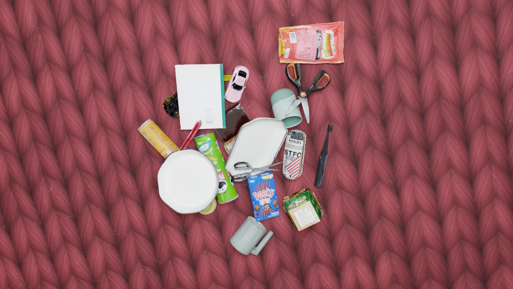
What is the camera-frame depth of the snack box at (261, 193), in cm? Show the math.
Edges: (259, 174), (268, 218)
Physical span across the view: about 15.3 cm
Span in the image = sqrt((268 - 259)^2 + (218 - 174)^2) = 45 px
Focal length: about 370 px
Depth = focal length * physical span / span in the image = 370 * 15.3 / 45 = 125.8 cm
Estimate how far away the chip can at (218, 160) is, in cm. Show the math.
Edges: (203, 133), (229, 201)
Physical span across the view: about 24.2 cm
Span in the image = sqrt((229 - 203)^2 + (201 - 133)^2) = 73 px
Depth = focal length * physical span / span in the image = 370 * 24.2 / 73 = 122.7 cm
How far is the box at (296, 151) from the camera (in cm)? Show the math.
Edges: (296, 129), (291, 179)
Physical span across the view: about 16.7 cm
Span in the image = sqrt((296 - 291)^2 + (179 - 129)^2) = 50 px
Depth = focal length * physical span / span in the image = 370 * 16.7 / 50 = 123.6 cm
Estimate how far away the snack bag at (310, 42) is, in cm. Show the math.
Edges: (278, 42), (343, 42)
Physical span across the view: about 20.5 cm
Span in the image = 343 - 278 = 65 px
Depth = focal length * physical span / span in the image = 370 * 20.5 / 65 = 116.7 cm
